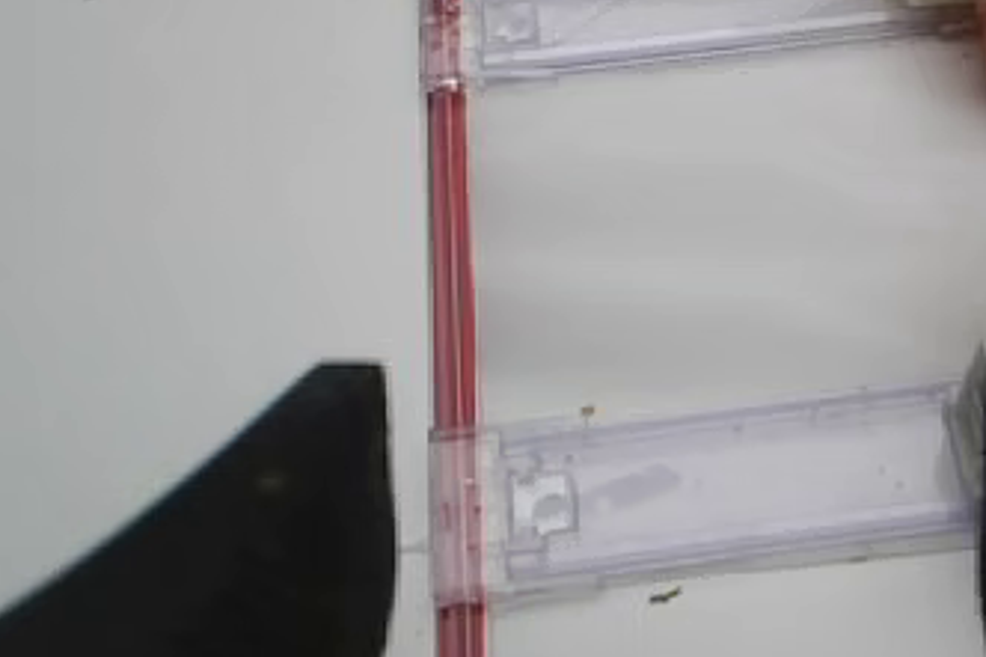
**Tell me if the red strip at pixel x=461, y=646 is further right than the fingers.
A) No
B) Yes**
A

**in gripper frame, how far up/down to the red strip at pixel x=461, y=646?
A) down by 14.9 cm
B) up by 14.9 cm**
A

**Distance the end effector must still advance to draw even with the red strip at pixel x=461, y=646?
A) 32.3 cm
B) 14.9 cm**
B

